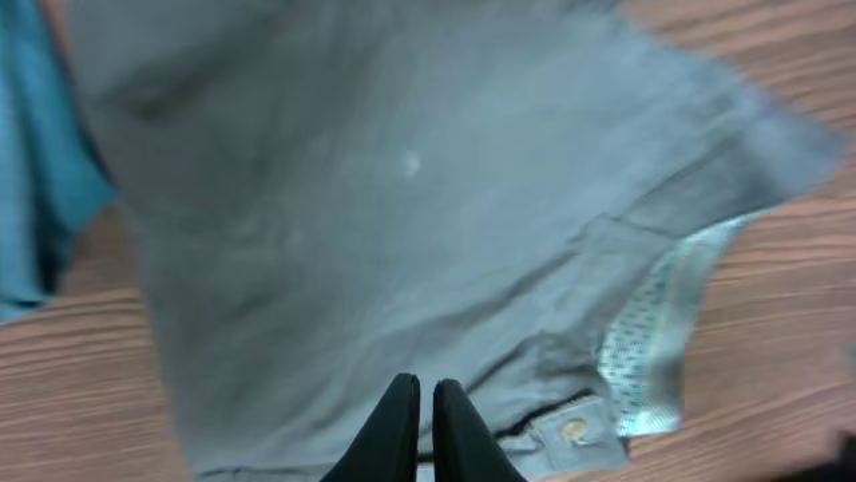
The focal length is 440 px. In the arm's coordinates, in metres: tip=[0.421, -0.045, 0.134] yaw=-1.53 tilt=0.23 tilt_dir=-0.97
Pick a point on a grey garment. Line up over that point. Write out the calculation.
Grey garment: at (417, 173)
Spot straight below the gripper: (375, 220)
Error right in the picture: about 0.022 m
Error up in the picture: about 0.023 m
Picture right, in the arm's axes = (cos(yaw), sin(yaw)) = (cos(-1.53), sin(-1.53)) = (0.041, -0.999)
Picture up, in the arm's axes = (-sin(yaw), cos(yaw)) = (0.999, 0.041)
Move = error right * picture right + error up * picture up = 0.022 * (0.041, -0.999) + 0.023 * (0.999, 0.041) = (0.024, -0.021) m
Goal = tip + move = (0.421, -0.045) + (0.024, -0.021) = (0.445, -0.066) m
Length of the move = sqrt(0.024^2 + (-0.021)^2) = 0.032 m
Already lined up (within 0.02 m)? 0.032 >= 0.02, so no
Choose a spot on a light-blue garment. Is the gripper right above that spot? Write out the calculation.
Light-blue garment: at (55, 188)
Spot straight below the gripper: (375, 220)
Error right in the picture: about -0.131 m
Error up in the picture: about 0.023 m
Picture right, in the arm's axes = (cos(yaw), sin(yaw)) = (cos(-1.53), sin(-1.53)) = (0.041, -0.999)
Picture up, in the arm's axes = (-sin(yaw), cos(yaw)) = (0.999, 0.041)
Move = error right * picture right + error up * picture up = -0.131 * (0.041, -0.999) + 0.023 * (0.999, 0.041) = (0.018, 0.132) m
Goal = tip + move = (0.421, -0.045) + (0.018, 0.132) = (0.439, 0.087) m
Length of the move = sqrt(0.018^2 + 0.132^2) = 0.133 m
Lined up (within 0.02 m)? 0.133 >= 0.02, so no
